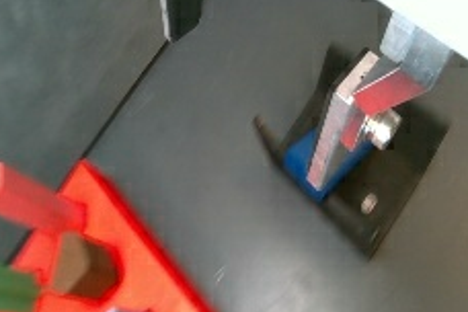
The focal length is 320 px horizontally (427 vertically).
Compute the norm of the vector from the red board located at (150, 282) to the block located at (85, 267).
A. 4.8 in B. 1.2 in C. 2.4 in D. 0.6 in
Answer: C
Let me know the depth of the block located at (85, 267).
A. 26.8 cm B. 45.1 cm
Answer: A
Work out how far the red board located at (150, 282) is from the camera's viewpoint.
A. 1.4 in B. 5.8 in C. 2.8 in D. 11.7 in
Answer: D
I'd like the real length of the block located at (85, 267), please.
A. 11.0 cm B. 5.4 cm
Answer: B
